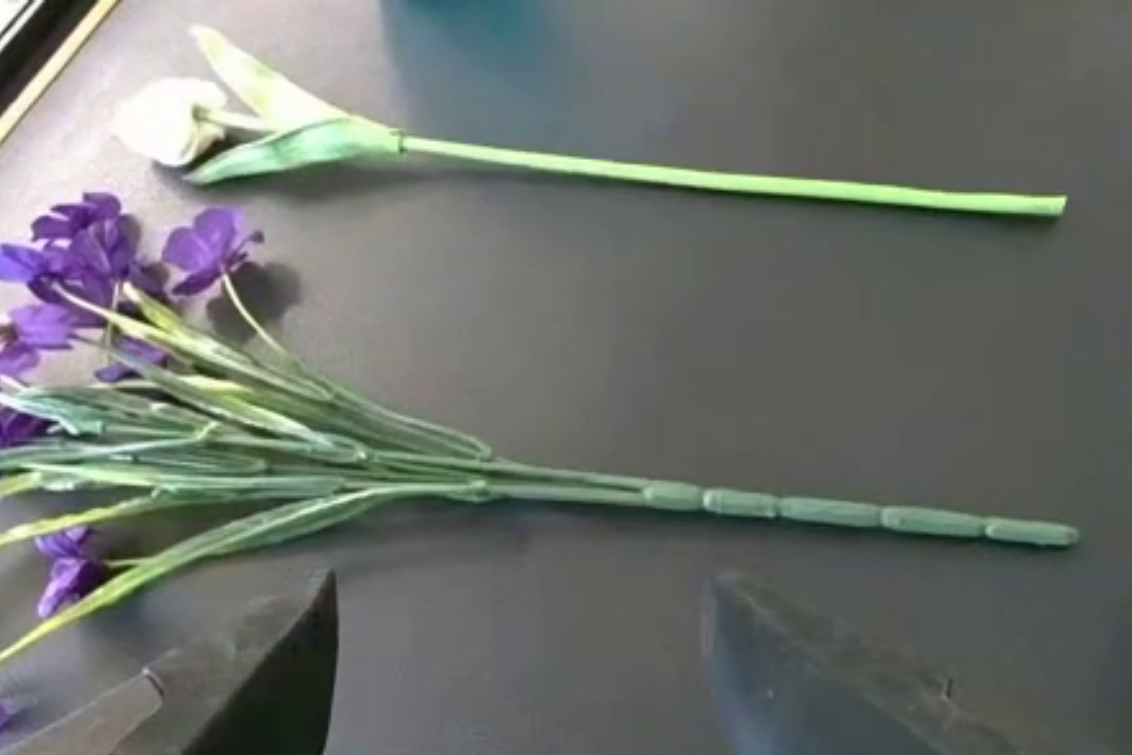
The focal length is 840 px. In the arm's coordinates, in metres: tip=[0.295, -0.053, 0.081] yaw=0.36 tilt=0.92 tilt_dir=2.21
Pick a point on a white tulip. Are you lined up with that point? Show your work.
White tulip: pixel (232, 116)
Where the gripper would land, going straight down: (638, 747)
Error right in the image ≈ -0.128 m
Error up in the image ≈ 0.240 m
Image right, in the arm's axes = (cos(yaw), sin(yaw)) = (cos(0.36), sin(0.36)) = (0.936, 0.352)
Image up, in the arm's axes = (-sin(yaw), cos(yaw)) = (-0.352, 0.936)
Move = error right · image right + error up · image up = -0.128 · (0.936, 0.352) + 0.240 · (-0.352, 0.936) = (-0.204, 0.180) m
Goal = tip + move = (0.295, -0.053) + (-0.204, 0.180) = (0.091, 0.127) m
Distance to move = √((-0.204)² + 0.180²) = 0.272 m
Lined up (within 0.02 m)? 0.272 ≥ 0.02, so no
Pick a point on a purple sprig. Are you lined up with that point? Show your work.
Purple sprig: pixel (116, 440)
Where the gripper would land, going straight down: (638, 747)
Error right in the image ≈ -0.148 m
Error up in the image ≈ 0.098 m
Image right, in the arm's axes = (cos(yaw), sin(yaw)) = (cos(0.36), sin(0.36)) = (0.936, 0.352)
Image up, in the arm's axes = (-sin(yaw), cos(yaw)) = (-0.352, 0.936)
Move = error right · image right + error up · image up = -0.148 · (0.936, 0.352) + 0.098 · (-0.352, 0.936) = (-0.173, 0.040) m
Goal = tip + move = (0.295, -0.053) + (-0.173, 0.040) = (0.122, -0.013) m
Distance to move = √((-0.173)² + 0.040²) = 0.178 m
Lined up (within 0.02 m)? 0.178 ≥ 0.02, so no
